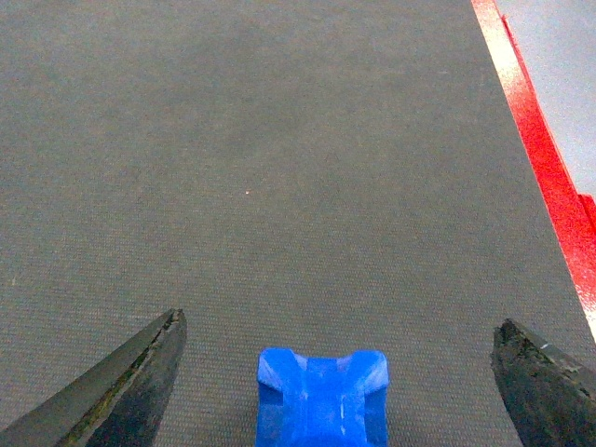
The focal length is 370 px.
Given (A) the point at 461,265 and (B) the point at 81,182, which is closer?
(A) the point at 461,265

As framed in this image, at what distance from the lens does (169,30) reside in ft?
1.386

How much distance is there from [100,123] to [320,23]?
10.36 inches

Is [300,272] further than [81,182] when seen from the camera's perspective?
No

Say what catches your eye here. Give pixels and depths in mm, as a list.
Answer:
- counter [280,168]: 295 mm

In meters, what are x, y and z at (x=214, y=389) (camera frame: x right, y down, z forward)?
(-0.049, 0.087, 0.203)

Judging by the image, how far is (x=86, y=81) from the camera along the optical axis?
0.369 meters

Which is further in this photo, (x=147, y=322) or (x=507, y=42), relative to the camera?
(x=507, y=42)

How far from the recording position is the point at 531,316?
0.730 ft

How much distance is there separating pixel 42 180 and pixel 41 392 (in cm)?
16.9

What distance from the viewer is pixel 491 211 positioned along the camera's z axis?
0.879 feet

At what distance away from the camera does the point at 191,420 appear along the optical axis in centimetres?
19.5

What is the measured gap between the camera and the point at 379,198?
276mm

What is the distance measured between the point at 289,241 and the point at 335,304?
0.181 ft

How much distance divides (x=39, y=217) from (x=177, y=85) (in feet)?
0.574

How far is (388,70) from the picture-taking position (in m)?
0.370

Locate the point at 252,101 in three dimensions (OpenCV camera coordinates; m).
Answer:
(-0.047, -0.120, 0.344)

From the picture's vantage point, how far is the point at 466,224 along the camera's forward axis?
26.1 cm
